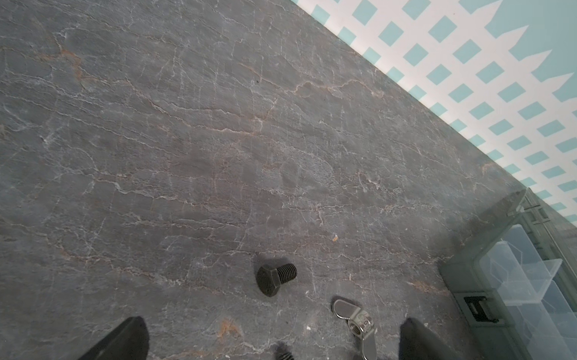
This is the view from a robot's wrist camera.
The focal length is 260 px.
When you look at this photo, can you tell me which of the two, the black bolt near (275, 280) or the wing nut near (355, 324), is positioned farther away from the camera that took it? wing nut
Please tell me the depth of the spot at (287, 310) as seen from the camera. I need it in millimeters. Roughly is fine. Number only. 223
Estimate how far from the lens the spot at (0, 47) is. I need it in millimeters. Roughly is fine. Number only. 188
